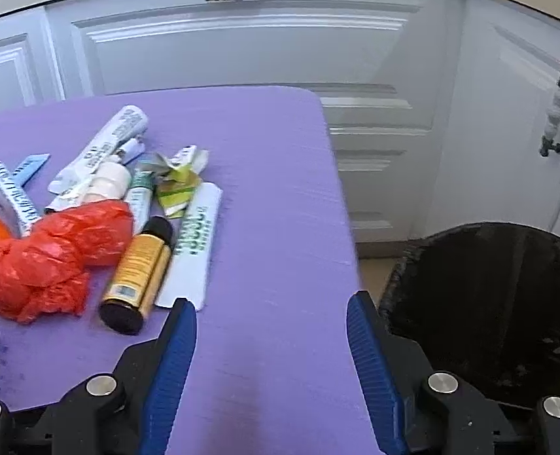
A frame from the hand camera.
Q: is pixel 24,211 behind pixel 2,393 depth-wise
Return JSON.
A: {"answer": true}
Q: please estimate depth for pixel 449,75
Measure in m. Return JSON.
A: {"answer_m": 0.708}
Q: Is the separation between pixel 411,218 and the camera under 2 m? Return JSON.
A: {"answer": true}
